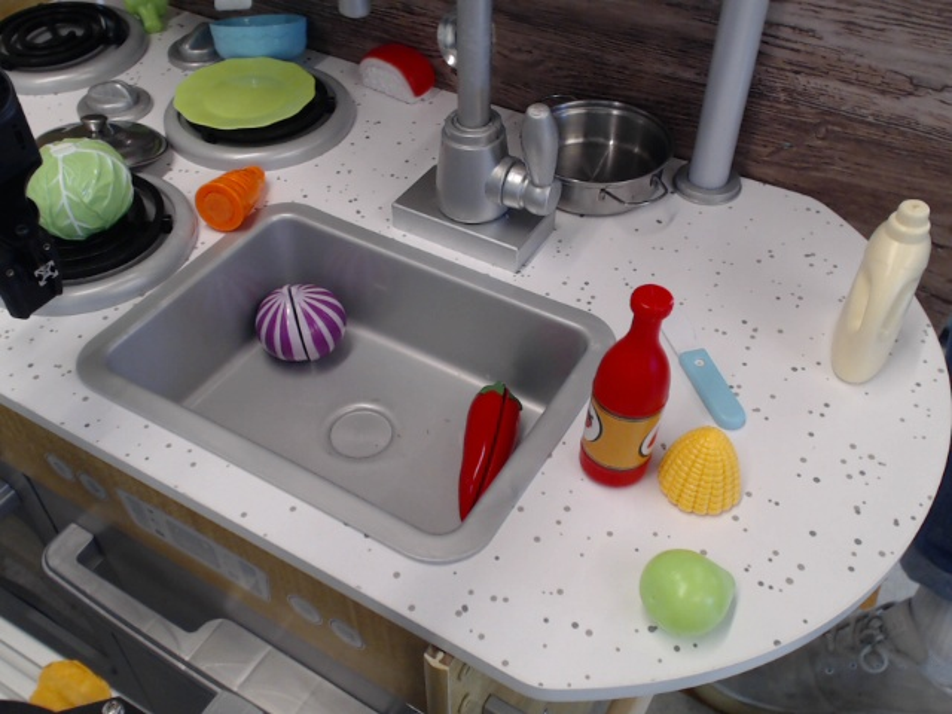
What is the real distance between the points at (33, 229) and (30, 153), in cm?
4.4
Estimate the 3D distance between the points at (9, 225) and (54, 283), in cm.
5.5
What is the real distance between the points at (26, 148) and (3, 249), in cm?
4.8
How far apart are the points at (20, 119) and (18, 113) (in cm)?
0.3
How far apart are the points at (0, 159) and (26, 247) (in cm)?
4.2
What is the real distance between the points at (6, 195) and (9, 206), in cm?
0.7
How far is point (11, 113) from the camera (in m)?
0.40
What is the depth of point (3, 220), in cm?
39.7
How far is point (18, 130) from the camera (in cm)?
40.3
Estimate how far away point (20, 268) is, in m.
0.41
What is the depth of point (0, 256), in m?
0.40
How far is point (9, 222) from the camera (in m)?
0.40
